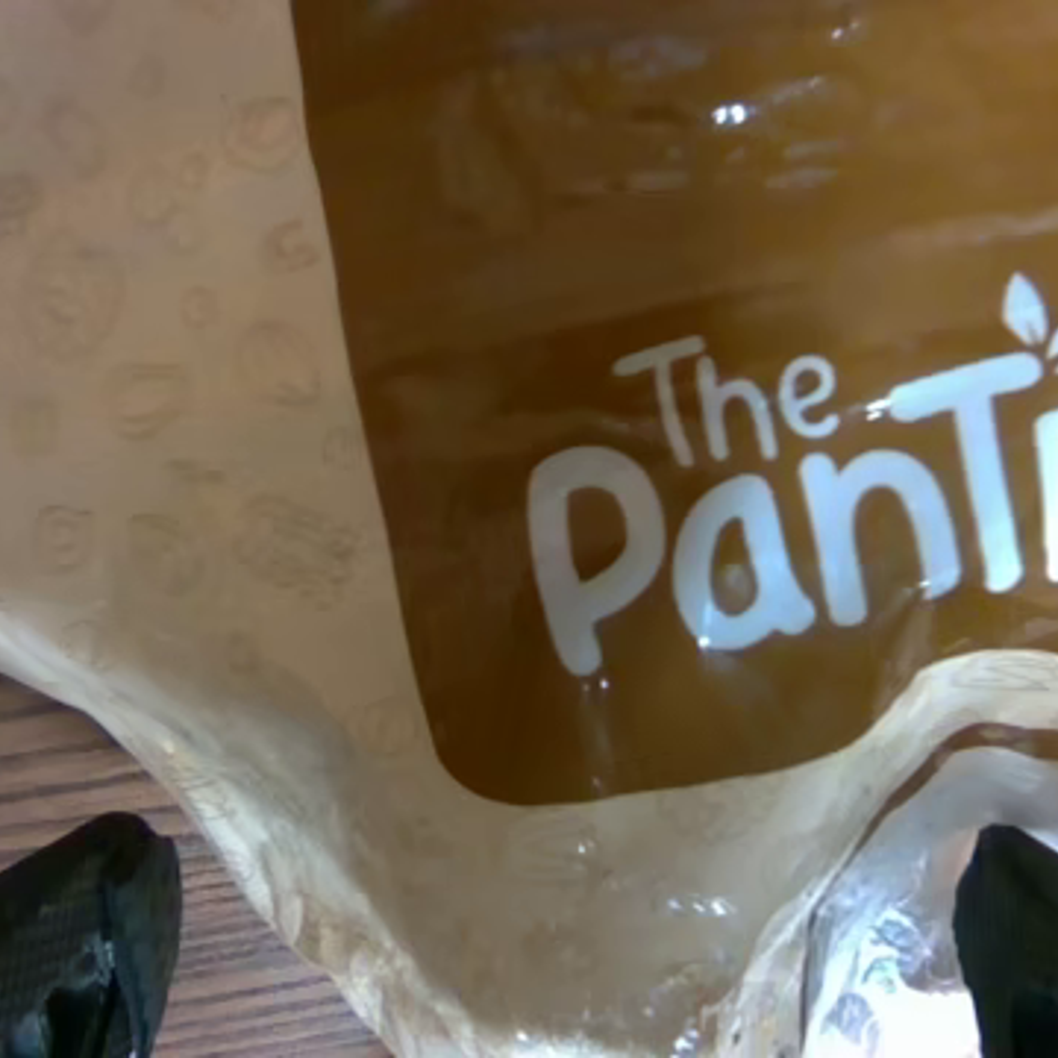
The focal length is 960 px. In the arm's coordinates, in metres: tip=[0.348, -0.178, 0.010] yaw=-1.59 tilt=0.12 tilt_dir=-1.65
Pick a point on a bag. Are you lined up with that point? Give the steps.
Bag: pixel (562, 918)
Spot straight below the gripper: (549, 868)
Offset right in the image ≈ 0.000 m
Offset up in the image ≈ 0.002 m
Image right, in the arm's axes = (cos(yaw), sin(yaw)) = (cos(-1.59), sin(-1.59)) = (-0.019, -1.000)
Image up, in the arm's axes = (-sin(yaw), cos(yaw)) = (1.000, -0.019)
Move = offset right * image right + offset up * image up = 0.000 * (-0.019, -1.000) + 0.002 * (1.000, -0.019) = (0.002, 0.000) m
New position = tip + move = (0.348, -0.178) + (0.002, 0.000) = (0.350, -0.178) m
Length of the move = sqrt(0.002^2 + 0.000^2) = 0.002 m
Lined up (within 0.02 m)? 0.002 < 0.02, so yes
